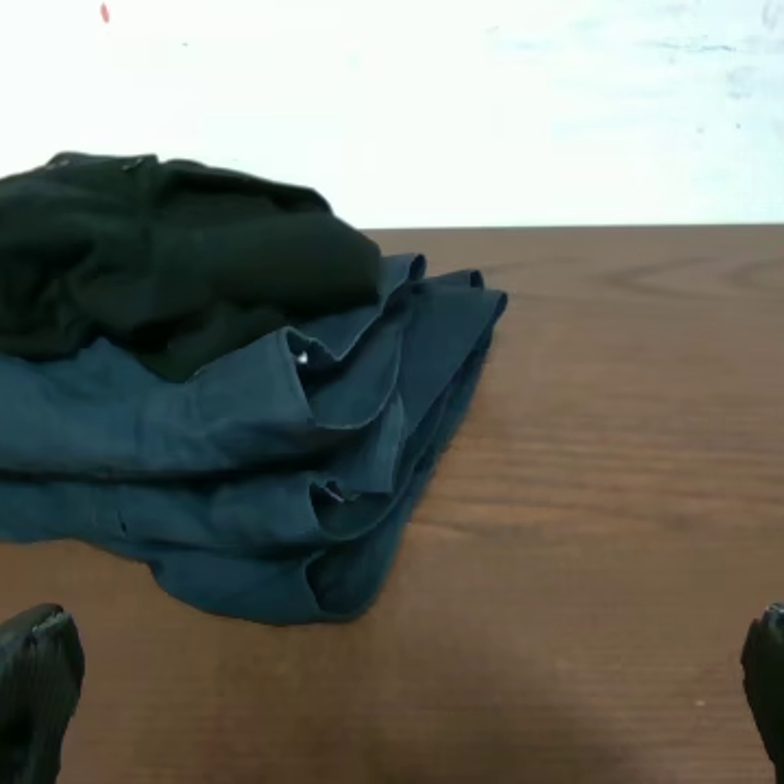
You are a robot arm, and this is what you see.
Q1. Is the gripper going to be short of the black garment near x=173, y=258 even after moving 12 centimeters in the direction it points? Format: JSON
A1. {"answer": true}

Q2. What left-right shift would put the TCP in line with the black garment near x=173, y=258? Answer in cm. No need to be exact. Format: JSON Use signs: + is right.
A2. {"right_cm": -10}

